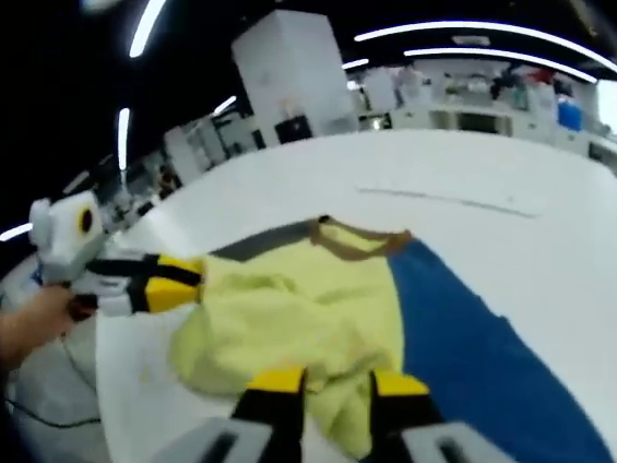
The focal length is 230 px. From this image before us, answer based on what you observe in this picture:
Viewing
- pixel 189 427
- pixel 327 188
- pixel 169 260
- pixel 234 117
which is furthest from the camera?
pixel 234 117

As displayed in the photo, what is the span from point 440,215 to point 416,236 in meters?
0.06

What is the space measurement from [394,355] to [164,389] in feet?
0.76

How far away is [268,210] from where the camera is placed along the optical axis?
458 millimetres

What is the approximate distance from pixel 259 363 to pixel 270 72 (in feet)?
10.52

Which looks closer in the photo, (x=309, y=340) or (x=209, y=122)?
(x=309, y=340)

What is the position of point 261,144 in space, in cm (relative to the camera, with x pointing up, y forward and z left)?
(135.5, 333.0, 74.0)

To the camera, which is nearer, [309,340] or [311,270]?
[309,340]

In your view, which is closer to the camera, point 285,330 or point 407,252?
point 285,330

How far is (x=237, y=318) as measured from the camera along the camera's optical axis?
15.3 cm

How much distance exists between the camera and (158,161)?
454.5cm

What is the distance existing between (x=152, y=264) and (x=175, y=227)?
518 millimetres

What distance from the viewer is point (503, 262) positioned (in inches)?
6.59

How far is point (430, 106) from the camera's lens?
1.78 metres

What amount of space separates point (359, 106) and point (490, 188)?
8.105ft

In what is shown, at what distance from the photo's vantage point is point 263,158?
111.0 cm

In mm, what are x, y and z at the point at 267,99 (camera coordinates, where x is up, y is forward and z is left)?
(1801, 2717, 596)

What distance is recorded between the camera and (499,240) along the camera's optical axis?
0.19 m

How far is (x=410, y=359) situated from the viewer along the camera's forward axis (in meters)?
0.13

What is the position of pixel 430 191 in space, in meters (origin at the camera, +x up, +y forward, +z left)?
(0.070, 0.327, -0.193)

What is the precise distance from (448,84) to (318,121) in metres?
3.80

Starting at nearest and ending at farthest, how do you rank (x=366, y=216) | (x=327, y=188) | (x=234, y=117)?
(x=366, y=216), (x=327, y=188), (x=234, y=117)

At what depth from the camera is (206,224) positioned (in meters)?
0.53
